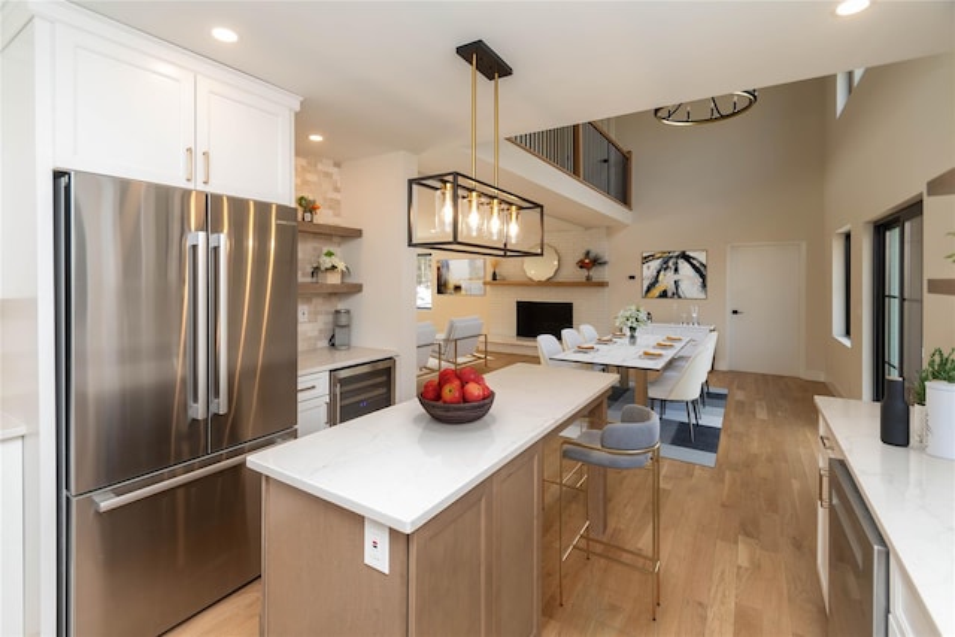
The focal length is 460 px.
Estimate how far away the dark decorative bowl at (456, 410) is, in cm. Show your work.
Edges: (420, 404), (494, 399)
Physical size ~ 27.2 cm
Size in pixels = sqrt((494 - 420)**2 + (404 - 399)**2) = 74 px
Depth = focal length * physical size / size in pixels = 460 * 27.2 / 74 = 169.1 cm
